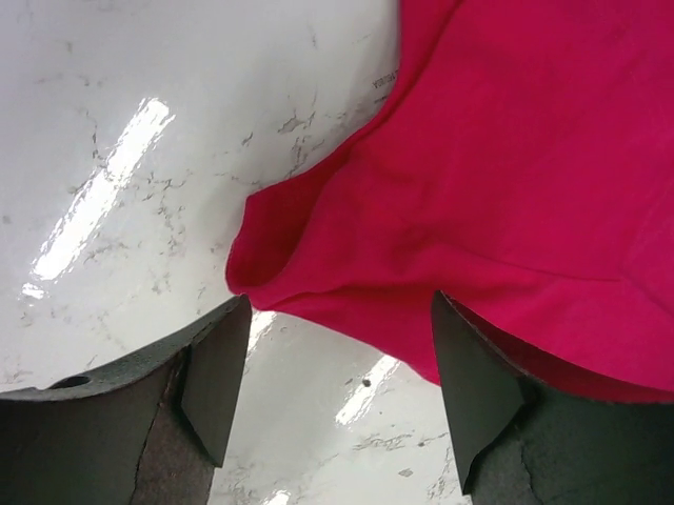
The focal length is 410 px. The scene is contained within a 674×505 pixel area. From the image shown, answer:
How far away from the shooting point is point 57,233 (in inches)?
7.13

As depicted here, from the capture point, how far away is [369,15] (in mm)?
193

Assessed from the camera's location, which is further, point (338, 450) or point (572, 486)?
point (338, 450)

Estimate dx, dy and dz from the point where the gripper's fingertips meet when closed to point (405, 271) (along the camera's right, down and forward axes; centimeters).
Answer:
(3.6, -0.9, 7.4)

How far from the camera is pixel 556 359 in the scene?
3.43 inches

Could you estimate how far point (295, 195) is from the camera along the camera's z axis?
7.90 inches

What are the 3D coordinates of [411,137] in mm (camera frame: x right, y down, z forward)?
(35, -60, 211)

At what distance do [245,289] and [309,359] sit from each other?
6.6 cm

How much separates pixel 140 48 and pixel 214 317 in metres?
0.12

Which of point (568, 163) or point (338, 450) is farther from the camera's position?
point (338, 450)

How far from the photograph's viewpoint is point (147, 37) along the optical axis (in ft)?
0.56

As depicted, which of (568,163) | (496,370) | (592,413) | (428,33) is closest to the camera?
(592,413)

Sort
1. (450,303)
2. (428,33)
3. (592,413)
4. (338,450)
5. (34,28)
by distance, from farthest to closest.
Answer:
(338,450) → (428,33) → (34,28) → (450,303) → (592,413)

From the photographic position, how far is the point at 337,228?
0.669 feet

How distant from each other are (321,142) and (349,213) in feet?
0.12

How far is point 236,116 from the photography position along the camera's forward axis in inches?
7.43

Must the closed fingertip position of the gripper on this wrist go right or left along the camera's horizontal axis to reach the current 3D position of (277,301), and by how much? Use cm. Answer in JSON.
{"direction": "left", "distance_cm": 3.0}

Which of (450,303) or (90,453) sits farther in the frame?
(450,303)

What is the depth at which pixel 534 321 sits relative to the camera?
0.871 feet

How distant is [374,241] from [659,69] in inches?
7.67

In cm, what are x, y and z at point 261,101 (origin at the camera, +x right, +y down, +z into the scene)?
(-3.8, -7.1, 19.0)

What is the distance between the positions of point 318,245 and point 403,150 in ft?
0.22

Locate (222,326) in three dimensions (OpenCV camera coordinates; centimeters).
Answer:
(-3.4, 2.0, 11.5)

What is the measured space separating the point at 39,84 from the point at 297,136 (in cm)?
10.7

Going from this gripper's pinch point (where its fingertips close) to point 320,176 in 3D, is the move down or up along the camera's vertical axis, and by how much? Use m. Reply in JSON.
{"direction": "up", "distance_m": 0.057}

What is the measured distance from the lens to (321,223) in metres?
0.20

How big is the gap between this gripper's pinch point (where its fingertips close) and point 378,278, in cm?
7.2
